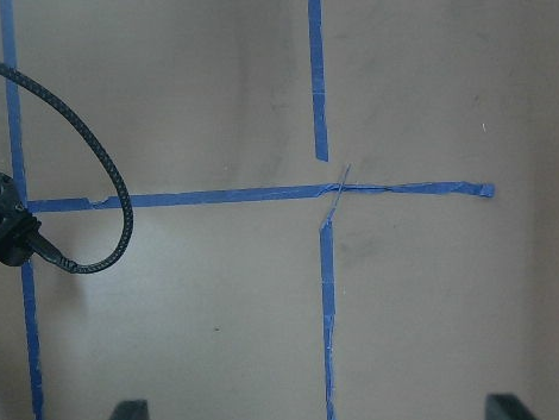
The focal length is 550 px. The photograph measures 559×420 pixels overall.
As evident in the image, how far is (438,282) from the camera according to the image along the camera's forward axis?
0.445m

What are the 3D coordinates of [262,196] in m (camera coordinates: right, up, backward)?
(-0.014, 0.010, -0.440)

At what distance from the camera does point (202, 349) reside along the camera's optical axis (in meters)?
0.449

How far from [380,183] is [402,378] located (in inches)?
6.31

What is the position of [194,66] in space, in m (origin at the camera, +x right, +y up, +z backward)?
(-0.067, 0.113, -0.432)

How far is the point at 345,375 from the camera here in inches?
17.75

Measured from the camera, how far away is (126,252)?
44.3 centimetres

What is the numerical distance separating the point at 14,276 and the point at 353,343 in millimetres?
280

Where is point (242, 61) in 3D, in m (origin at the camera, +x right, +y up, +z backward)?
(-0.029, 0.116, -0.431)

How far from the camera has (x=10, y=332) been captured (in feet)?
1.468

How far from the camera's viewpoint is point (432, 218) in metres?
0.441

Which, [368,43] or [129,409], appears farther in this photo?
[368,43]

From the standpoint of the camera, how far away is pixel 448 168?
438 millimetres

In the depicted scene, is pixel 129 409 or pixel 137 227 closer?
pixel 129 409

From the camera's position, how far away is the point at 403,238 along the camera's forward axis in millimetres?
442

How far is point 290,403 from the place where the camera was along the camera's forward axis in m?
0.453

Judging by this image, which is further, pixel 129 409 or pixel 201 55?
pixel 201 55

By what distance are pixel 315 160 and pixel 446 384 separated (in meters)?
0.212

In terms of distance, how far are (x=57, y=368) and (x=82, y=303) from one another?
58 mm

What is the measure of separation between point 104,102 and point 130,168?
0.181 ft

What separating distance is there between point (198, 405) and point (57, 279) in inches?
6.06
